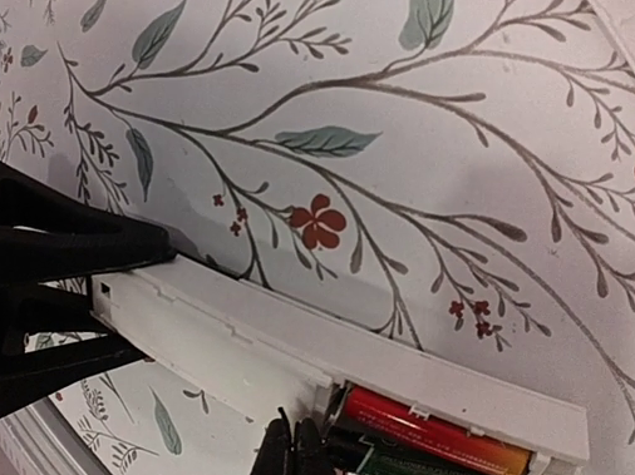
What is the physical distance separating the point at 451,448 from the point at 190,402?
0.103m

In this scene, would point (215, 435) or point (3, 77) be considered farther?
point (3, 77)

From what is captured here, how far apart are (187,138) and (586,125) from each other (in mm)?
113

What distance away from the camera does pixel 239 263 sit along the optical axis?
12.8 cm

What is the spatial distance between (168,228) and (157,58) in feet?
0.196

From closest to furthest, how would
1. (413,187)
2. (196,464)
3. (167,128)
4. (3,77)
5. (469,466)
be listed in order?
(469,466)
(413,187)
(167,128)
(196,464)
(3,77)

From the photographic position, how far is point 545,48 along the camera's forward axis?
82mm

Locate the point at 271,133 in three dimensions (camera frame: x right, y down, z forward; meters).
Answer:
(-0.013, -0.029, 0.116)

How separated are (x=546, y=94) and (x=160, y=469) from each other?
0.202 metres

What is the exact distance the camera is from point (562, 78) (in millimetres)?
81

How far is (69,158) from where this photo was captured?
16.2 cm

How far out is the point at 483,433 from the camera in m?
0.079

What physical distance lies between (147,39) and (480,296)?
0.442 feet

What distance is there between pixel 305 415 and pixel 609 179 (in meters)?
0.088

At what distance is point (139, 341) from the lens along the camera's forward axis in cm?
12.0

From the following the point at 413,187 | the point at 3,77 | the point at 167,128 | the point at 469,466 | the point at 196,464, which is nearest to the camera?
the point at 469,466

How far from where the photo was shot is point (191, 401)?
14.8cm

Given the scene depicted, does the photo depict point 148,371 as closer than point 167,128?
No

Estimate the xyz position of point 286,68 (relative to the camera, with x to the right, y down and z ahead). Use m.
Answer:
(-0.008, -0.046, 0.111)

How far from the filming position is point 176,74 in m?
0.129

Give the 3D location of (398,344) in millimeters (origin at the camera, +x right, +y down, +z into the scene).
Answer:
(20, 27, 104)

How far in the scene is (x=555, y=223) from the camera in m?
0.087

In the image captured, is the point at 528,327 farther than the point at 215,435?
No
